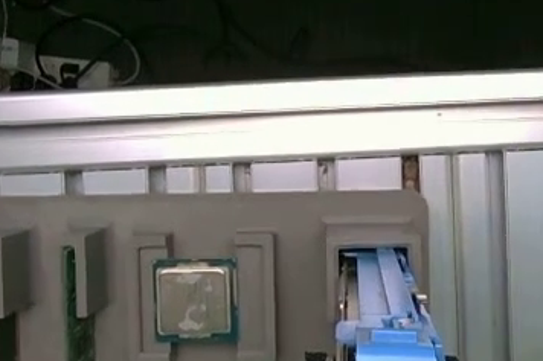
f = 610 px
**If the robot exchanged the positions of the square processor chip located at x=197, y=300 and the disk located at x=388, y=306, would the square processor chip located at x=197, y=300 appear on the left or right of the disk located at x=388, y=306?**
Right.

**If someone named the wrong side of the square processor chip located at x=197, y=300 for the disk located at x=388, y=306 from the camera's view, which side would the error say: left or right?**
Left.

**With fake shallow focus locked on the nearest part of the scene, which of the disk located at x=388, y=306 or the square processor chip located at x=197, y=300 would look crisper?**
The disk.

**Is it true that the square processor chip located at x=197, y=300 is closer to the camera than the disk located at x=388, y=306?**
No.

